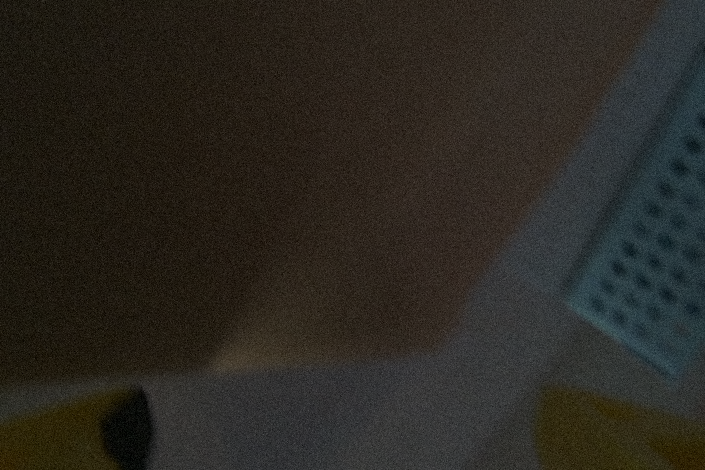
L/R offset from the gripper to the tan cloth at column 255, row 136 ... left by 0.7 inches
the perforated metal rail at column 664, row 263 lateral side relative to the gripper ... right
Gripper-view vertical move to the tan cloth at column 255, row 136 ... up
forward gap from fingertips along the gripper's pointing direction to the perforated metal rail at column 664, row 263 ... 7.9 inches
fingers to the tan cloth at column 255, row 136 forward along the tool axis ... 1.3 inches
